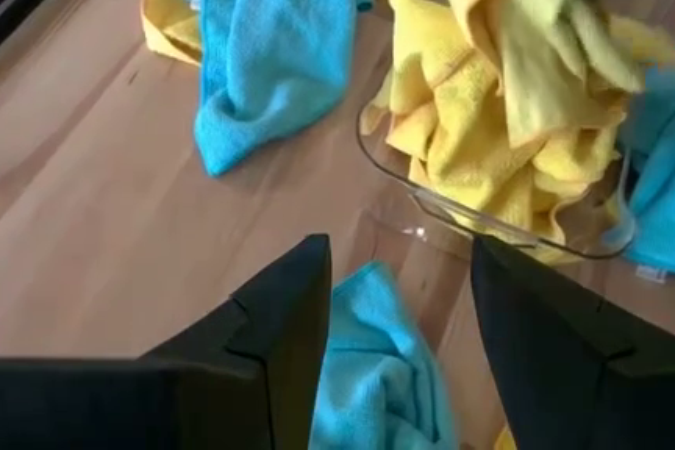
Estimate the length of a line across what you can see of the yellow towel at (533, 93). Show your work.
Physical span ≈ 17.2 cm
Opposite edges: (390, 2), (613, 144)
Span in pixels = √((613 − 390)² + (144 − 2)²) = 264 px
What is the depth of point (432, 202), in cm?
36.6
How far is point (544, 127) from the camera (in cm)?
30.5
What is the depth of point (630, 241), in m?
0.377
